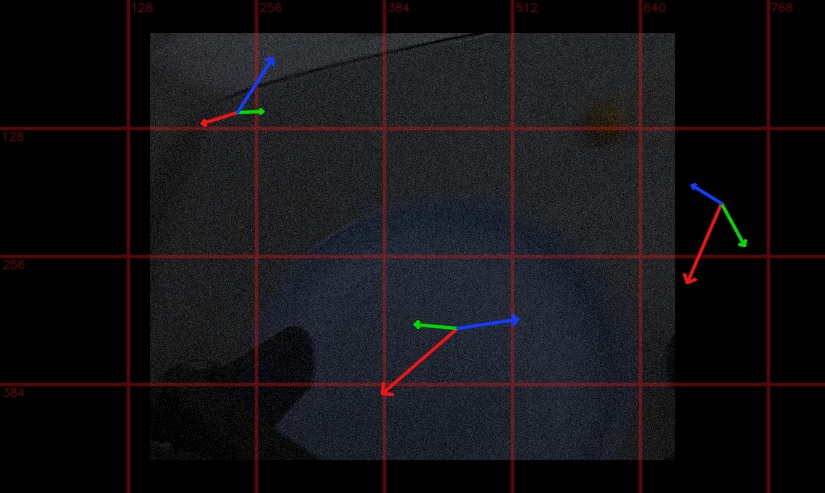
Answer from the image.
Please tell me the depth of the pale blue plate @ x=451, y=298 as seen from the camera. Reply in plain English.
The depth is 30.4 centimeters.

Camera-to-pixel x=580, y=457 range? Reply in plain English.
The depth is 23.7 centimeters.

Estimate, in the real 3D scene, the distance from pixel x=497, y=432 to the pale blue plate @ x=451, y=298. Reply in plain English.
Best guess: 8.0 centimeters.

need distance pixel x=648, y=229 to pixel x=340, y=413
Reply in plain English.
20.8 centimeters or so.

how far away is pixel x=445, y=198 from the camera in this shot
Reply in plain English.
Approximately 31.9 centimeters.

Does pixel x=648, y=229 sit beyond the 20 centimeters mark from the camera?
yes

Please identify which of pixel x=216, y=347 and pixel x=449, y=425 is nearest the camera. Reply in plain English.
The nearer one is pixel x=449, y=425.

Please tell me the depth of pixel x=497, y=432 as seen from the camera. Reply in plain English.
It's about 26.1 centimeters away.

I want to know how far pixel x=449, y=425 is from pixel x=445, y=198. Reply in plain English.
Straight line: 13.0 centimeters.

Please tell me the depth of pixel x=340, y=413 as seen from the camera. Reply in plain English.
That's 28.1 centimeters.

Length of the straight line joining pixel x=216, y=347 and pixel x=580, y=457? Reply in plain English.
About 21.8 centimeters, straight-line.

